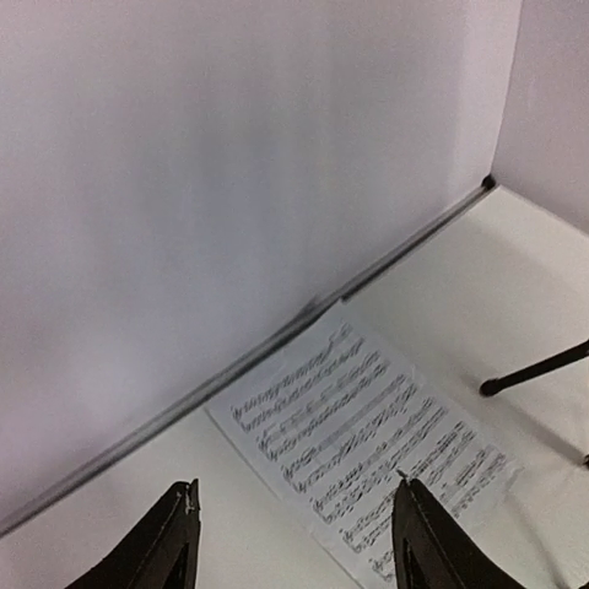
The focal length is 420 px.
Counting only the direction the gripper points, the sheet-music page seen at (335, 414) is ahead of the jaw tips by 273 mm.
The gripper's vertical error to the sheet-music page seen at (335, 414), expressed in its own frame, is 220 mm down.
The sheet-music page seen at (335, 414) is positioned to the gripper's right.
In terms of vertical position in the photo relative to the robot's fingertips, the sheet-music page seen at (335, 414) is further up.
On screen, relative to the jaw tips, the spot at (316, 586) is lower.
